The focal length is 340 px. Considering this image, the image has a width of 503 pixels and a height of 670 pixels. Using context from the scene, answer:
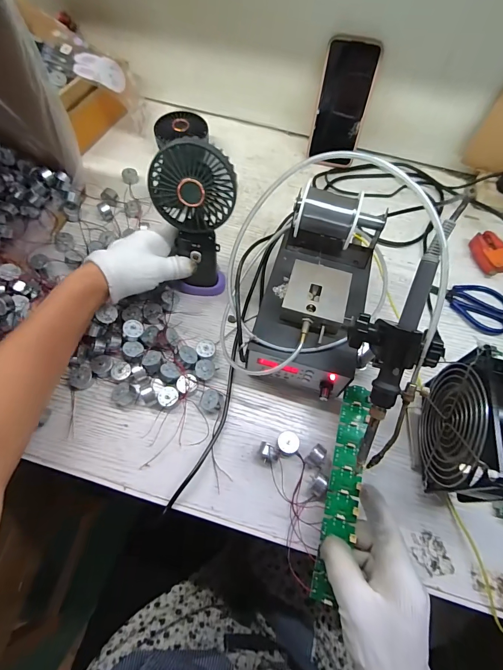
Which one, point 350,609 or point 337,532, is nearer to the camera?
point 350,609

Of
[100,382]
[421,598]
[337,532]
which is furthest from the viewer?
[100,382]

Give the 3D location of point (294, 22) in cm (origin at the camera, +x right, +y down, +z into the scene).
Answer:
(6.8, -50.2, 54.0)

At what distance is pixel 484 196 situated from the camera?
1.779 ft

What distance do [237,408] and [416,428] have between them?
201 millimetres

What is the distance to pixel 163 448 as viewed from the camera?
1.183 feet

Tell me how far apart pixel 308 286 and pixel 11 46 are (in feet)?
1.324

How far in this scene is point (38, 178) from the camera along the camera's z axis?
479mm

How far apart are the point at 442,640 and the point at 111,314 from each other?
37.66 inches

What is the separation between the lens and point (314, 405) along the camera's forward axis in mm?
395

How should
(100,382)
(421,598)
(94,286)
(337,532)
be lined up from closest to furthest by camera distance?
1. (421,598)
2. (337,532)
3. (94,286)
4. (100,382)

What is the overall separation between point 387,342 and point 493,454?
113 mm

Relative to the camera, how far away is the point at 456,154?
556 millimetres

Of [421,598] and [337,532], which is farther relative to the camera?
[337,532]

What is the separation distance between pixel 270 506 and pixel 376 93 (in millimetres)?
595

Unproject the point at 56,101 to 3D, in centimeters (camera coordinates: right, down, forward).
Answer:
(-24.0, -28.8, 41.6)

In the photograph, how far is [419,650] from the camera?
25.2 cm

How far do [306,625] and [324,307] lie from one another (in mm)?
417

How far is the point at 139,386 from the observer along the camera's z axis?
0.381 m

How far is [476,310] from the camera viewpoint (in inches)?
17.98

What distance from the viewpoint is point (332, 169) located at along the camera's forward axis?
1.867 feet

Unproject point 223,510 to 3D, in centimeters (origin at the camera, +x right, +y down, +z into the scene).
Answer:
(-2.8, 17.7, 33.9)

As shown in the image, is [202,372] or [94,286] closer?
[94,286]
